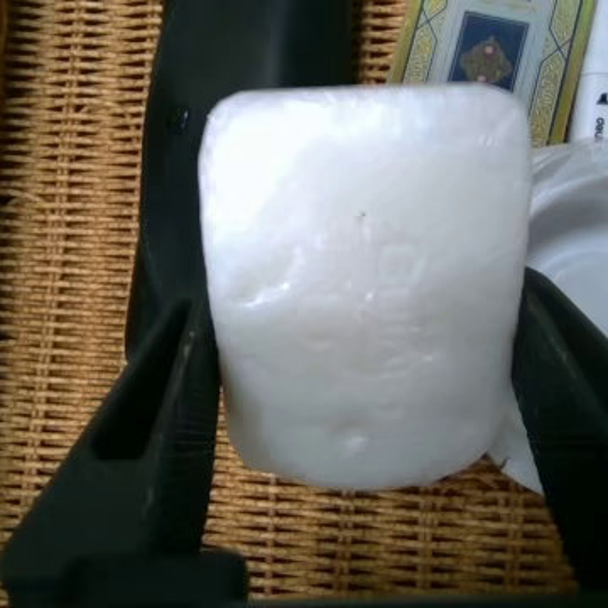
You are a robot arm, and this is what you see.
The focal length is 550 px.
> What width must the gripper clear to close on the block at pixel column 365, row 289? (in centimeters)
roughly 6.0 cm
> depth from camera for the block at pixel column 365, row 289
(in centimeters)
9.8 cm.
